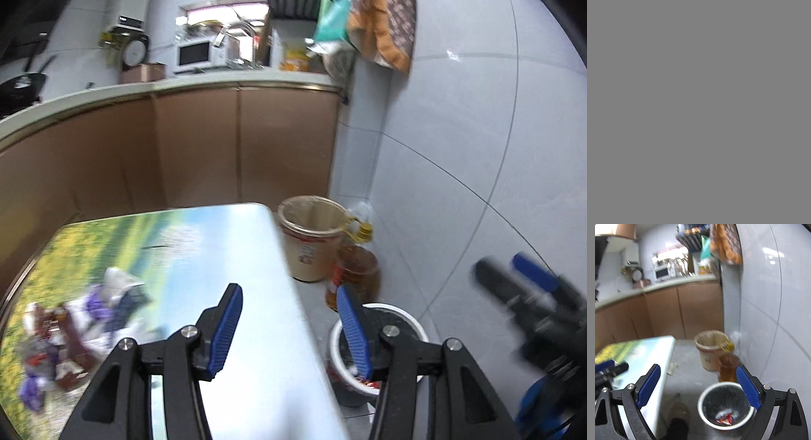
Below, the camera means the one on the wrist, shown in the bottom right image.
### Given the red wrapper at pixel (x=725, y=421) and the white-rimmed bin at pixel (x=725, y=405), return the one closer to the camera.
The red wrapper, it seems.

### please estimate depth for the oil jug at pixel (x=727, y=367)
62.7 cm, roughly.

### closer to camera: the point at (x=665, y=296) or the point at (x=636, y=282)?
Going with the point at (x=665, y=296).

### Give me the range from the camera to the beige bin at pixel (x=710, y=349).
Approximately 72.3 cm.

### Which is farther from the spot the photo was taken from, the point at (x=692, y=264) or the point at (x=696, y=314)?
Looks like the point at (x=692, y=264).

